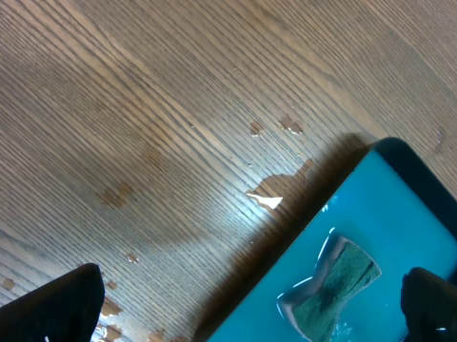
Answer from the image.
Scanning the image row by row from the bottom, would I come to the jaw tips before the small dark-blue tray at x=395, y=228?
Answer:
Yes.
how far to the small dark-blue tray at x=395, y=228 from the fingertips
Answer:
25.7 centimetres.
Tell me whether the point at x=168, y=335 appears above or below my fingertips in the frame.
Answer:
Below.
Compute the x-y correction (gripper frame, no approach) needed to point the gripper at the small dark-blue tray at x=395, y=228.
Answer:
14.2 centimetres to the right, 11.4 centimetres down.
